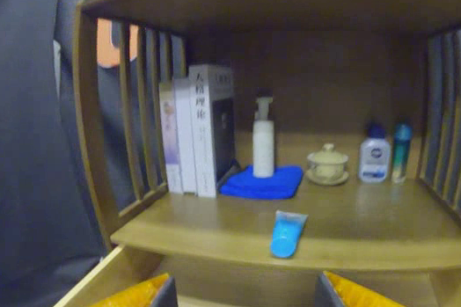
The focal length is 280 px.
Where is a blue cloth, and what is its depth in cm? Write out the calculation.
Pixel: (250, 187)
Edge pixels: (224, 182), (299, 182)
Span in the image = 299 − 224 = 75 px
Physical span ≈ 14.5 cm
Depth = focal length × physical span ÷ span in the image = 280 × 14.5 ÷ 75 = 54.1 cm
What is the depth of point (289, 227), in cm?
35.4
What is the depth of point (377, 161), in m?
0.559
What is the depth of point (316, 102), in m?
0.590
